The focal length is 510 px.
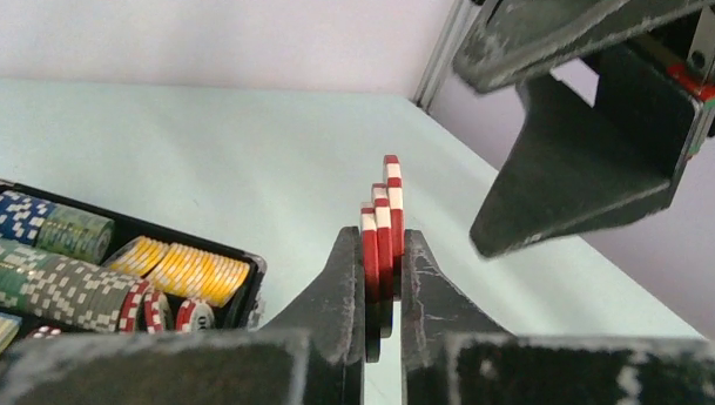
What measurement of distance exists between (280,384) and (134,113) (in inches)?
23.42

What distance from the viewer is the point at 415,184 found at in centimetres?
65.0

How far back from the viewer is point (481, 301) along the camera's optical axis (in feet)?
1.64

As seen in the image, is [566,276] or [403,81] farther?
[403,81]

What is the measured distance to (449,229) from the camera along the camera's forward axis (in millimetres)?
591

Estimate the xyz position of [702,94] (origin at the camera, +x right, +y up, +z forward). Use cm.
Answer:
(11.2, 3.5, 15.3)

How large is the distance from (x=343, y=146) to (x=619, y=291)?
1.294 feet

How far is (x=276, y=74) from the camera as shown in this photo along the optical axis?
0.74 metres

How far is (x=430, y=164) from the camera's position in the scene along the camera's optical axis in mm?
714

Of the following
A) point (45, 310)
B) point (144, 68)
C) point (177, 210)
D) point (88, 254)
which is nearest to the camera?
point (45, 310)

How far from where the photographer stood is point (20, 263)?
31.1 cm

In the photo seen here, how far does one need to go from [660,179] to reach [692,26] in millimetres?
56

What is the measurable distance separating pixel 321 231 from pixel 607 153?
345mm

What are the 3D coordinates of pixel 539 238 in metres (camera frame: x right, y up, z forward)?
(0.066, -0.013, 0.179)

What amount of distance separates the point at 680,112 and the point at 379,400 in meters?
0.29

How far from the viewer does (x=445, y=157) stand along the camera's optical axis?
2.464ft

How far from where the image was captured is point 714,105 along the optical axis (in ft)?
0.51

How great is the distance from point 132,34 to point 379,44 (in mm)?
375

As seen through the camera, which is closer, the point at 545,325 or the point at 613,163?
the point at 613,163

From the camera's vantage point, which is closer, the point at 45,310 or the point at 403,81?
the point at 45,310

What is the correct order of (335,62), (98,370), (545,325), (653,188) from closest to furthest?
(98,370)
(653,188)
(545,325)
(335,62)

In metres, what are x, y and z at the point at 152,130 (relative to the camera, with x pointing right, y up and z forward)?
(-0.218, 0.077, 0.554)

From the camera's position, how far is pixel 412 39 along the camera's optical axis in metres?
0.85
